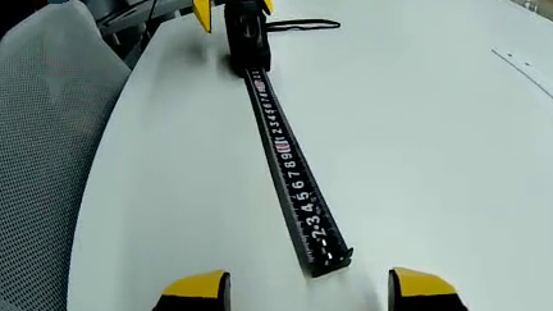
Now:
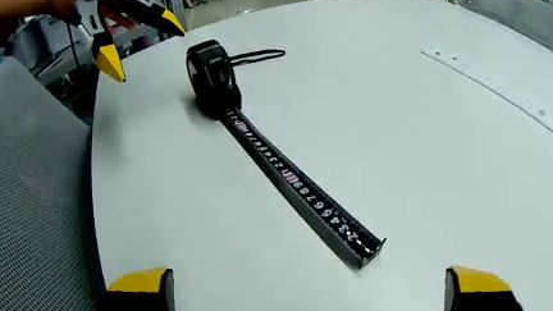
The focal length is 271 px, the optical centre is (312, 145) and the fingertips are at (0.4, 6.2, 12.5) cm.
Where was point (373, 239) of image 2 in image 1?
[340, 244]
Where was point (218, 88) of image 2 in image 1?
[247, 45]
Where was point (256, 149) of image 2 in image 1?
[263, 110]
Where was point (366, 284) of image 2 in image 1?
[317, 295]
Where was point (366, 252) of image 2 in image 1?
[327, 258]
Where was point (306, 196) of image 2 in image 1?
[289, 171]
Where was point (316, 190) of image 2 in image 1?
[304, 166]
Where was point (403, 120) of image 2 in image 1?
[447, 115]
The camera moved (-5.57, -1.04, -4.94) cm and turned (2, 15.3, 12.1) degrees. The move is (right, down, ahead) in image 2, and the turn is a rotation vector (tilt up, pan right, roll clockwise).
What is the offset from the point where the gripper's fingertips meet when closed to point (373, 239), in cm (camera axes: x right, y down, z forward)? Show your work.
Match in image 1: (340, 244)
Lens distortion: small
Without the rotation = (340, 244) rotated by (-2, -15.3, -12.1) degrees = (289, 254)
Disparity in x = 289 - 373 = -84 px
Pixels from centre = 289 - 312 = -23 px
Depth = (focal length * move right - pixels from centre * move ahead) / disparity = (271 * (-5.57) - (-23) * (-4.94)) / (-84) = (-1509.47 - 113.62) / (-84) = -1623.09 / (-84) = 19.3 cm
Right of the camera ~ 4.6 cm
Down from the camera ~ 7.1 cm
From the fingertips = (right, down, depth) - fingertips = (4.6, 7.1, 19.3) - (0.4, 6.2, 12.5) = (4.2, 0.9, 6.8) cm
Would closing now pinch that exact spot? no
